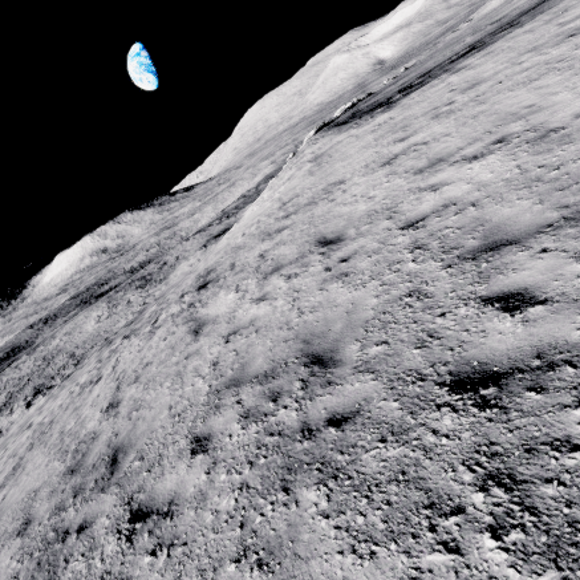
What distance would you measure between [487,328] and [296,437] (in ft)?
7.13

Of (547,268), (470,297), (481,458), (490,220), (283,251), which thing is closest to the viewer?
(481,458)

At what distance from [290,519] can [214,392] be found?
11.4ft

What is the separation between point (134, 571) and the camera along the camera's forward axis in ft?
13.5

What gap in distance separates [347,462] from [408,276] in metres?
2.95

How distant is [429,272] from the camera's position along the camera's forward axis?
5.50m

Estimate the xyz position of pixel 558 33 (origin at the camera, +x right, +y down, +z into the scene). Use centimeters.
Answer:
(593, -564, 969)

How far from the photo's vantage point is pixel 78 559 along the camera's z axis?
5007 mm

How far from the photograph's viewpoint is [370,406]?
4.04m

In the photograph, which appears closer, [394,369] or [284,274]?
[394,369]

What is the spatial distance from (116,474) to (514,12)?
2299 cm

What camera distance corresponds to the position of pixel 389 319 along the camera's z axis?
5205 mm

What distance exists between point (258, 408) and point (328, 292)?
98.4 inches

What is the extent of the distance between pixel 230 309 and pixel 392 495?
7.66 meters

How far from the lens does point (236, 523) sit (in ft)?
12.4

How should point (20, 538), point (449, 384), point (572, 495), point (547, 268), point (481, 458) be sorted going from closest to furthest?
point (572, 495) → point (481, 458) → point (449, 384) → point (547, 268) → point (20, 538)

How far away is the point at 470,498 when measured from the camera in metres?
2.66

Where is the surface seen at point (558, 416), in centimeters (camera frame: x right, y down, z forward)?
(178, 84, 278)

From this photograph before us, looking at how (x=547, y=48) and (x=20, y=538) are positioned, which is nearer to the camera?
(x=20, y=538)

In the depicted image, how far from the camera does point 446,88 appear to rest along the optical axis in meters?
12.3

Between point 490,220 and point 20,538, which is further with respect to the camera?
point 20,538

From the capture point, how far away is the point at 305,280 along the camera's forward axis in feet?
27.1

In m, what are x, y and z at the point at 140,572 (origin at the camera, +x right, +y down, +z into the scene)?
(-1.48, 2.80, 4.06)
